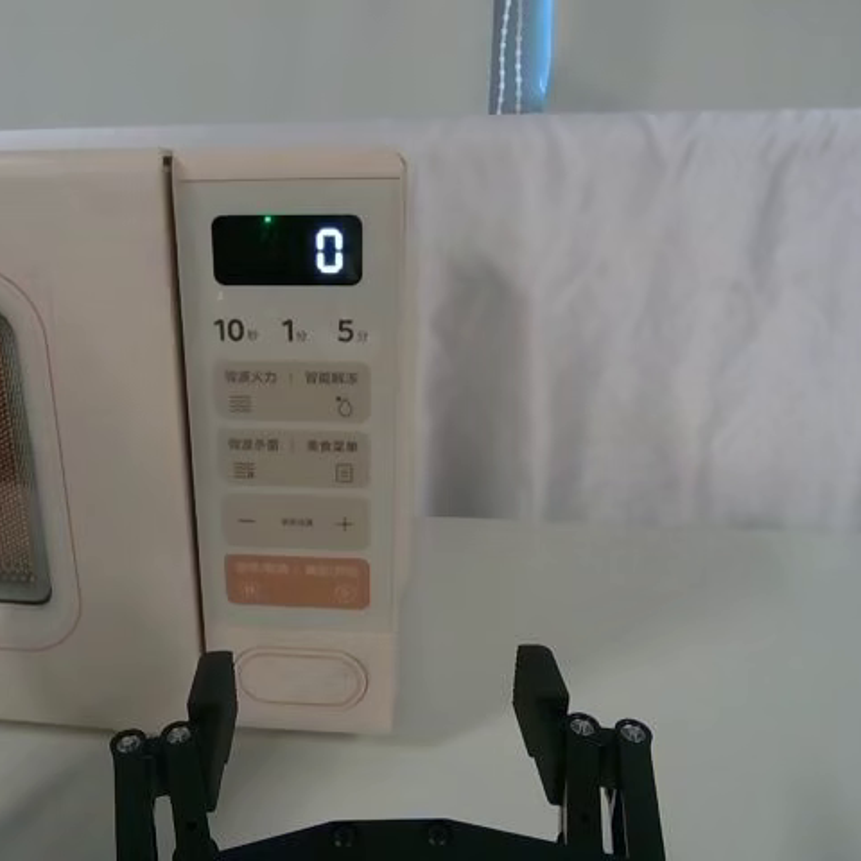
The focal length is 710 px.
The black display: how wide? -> Approx. 24 millimetres
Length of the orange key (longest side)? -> Approx. 59 millimetres
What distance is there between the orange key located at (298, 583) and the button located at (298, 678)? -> Approx. 47 millimetres
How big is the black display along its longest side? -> Approx. 52 millimetres
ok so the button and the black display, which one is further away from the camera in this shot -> The button
